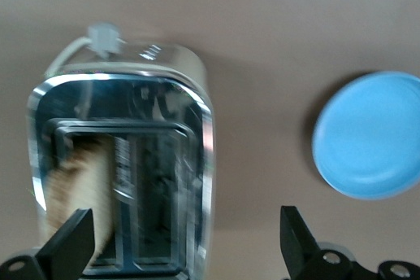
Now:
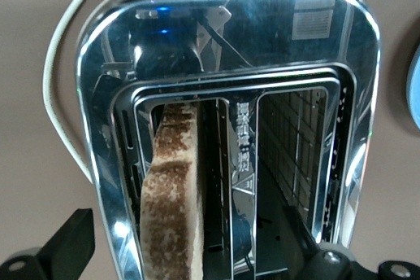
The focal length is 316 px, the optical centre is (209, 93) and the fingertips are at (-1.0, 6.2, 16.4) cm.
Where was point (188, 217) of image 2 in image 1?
[72, 197]
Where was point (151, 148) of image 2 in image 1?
[67, 158]
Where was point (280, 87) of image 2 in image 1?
[143, 132]
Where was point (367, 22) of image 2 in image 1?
[194, 101]
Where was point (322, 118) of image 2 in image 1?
[177, 156]
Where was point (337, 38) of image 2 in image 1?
[175, 108]
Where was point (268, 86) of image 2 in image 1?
[135, 131]
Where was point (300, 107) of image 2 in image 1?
[164, 148]
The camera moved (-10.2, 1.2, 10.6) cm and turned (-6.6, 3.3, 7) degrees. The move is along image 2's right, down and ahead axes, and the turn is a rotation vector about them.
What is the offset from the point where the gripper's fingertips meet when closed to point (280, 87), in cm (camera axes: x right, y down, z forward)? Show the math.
In image 1: (143, 132)
Lens distortion: small
Corrected for the turn = (143, 132) rotated by (6.6, -3.3, -7) degrees = (128, 105)
Parallax in x = 128 - 280 = -152 px
Pixels from centre = 128 - 209 = -81 px
Depth = (focal length * move right - pixels from centre * move ahead) / parallax = (316 * (-10.2) - (-81) * 10.6) / (-152) = (-3223.2 - (-858.6)) / (-152) = -2364.6 / (-152) = 15.6 cm
Right of the camera = (x - centre x) * depth / focal length = (280 - 209) * 15.6 / 316 = 3.5 cm
Down from the camera = (y - centre y) * depth / focal length = (87 - 93) * 15.6 / 316 = -0.3 cm
Offset = (right, down, depth) - fingertips = (3.5, -0.3, 15.6) - (-1.0, 6.2, 16.4) = (4.5, -6.5, -0.8) cm
Would closing now pinch that exact spot? no
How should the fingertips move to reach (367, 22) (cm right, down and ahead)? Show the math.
In image 1: (194, 101)
Lens distortion: small
Corrected for the turn = (194, 101) rotated by (6.6, -3.3, -7) degrees = (174, 67)
Parallax in x = 174 - 367 = -193 px
Pixels from centre = 174 - 209 = -35 px
Depth = (focal length * move right - pixels from centre * move ahead) / parallax = (316 * (-10.2) - (-35) * 10.6) / (-193) = (-3223.2 - (-371)) / (-193) = -2852.2 / (-193) = 14.8 cm
Right of the camera = (x - centre x) * depth / focal length = (367 - 209) * 14.8 / 316 = 7.4 cm
Down from the camera = (y - centre y) * depth / focal length = (22 - 93) * 14.8 / 316 = -3.3 cm
Offset = (right, down, depth) - fingertips = (7.4, -3.3, 14.8) - (-1.0, 6.2, 16.4) = (8.4, -9.5, -1.6) cm
Would closing now pinch that exact spot? no
